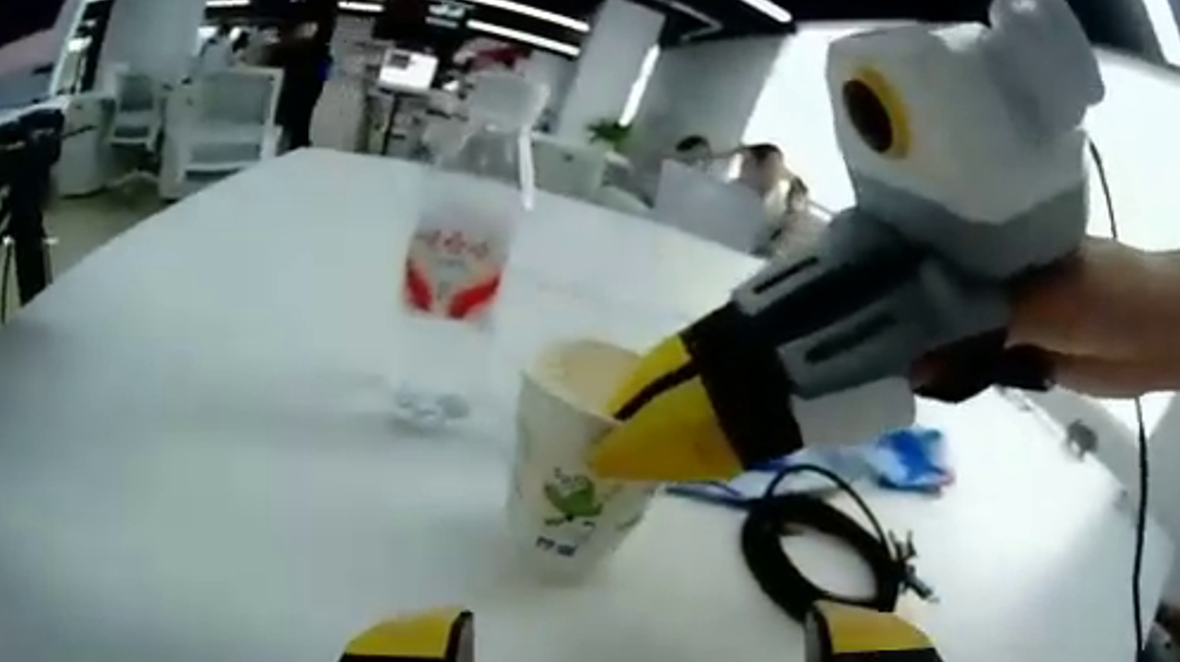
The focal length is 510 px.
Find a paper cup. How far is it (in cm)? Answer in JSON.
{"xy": [571, 516], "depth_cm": 18.0}
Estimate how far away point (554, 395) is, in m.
0.160
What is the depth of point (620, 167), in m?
3.153
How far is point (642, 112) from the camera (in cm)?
529.1
